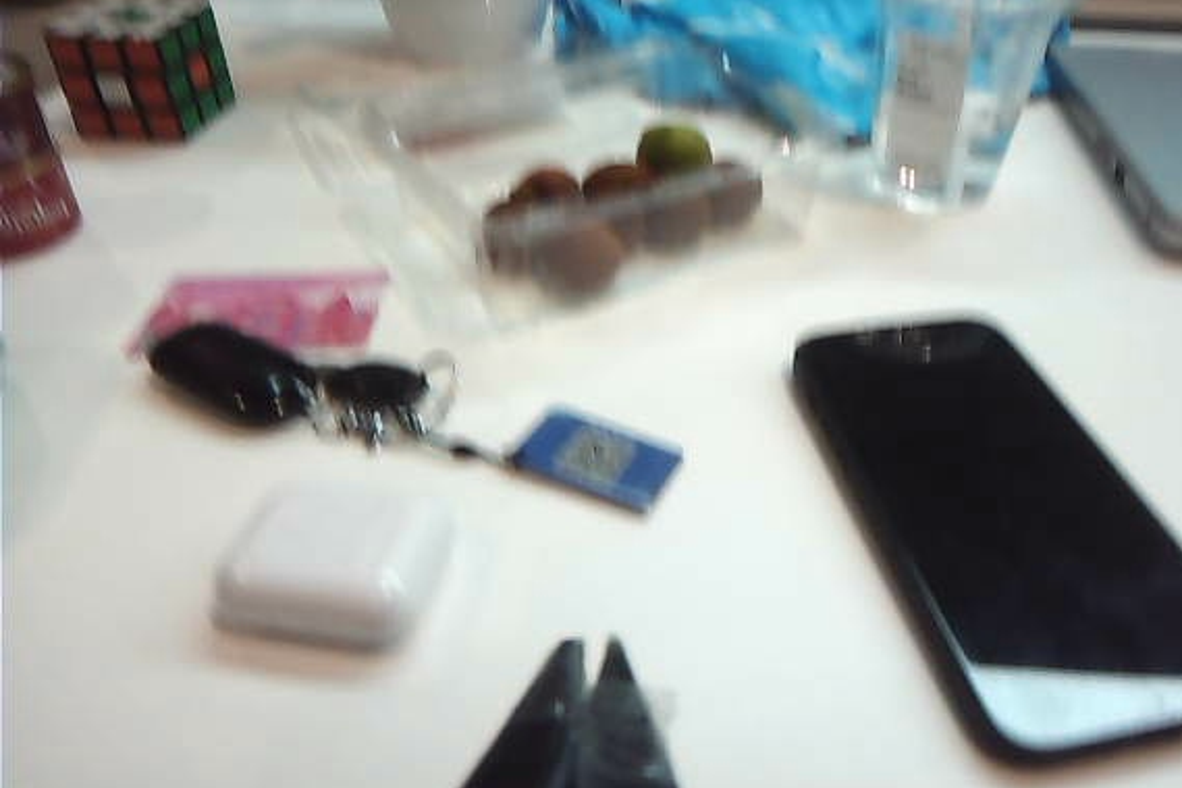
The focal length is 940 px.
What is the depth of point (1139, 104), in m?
0.507
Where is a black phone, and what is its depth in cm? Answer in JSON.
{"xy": [1016, 527], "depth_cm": 27.2}
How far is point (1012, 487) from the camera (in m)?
0.285
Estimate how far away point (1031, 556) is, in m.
0.264
